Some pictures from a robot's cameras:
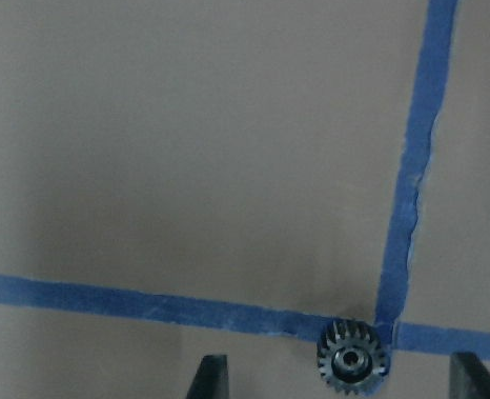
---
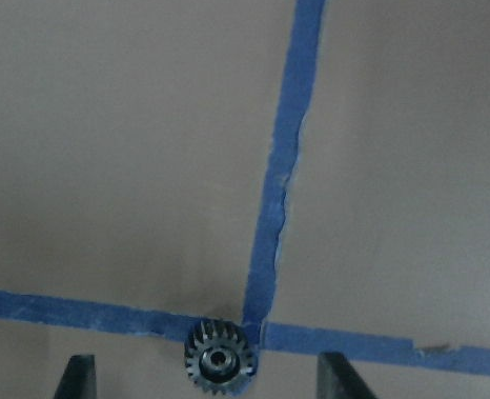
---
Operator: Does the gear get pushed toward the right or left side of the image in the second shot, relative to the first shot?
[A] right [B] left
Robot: [B]
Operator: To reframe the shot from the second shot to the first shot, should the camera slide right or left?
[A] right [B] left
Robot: [B]
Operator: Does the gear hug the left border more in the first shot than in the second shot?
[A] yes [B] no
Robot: [B]
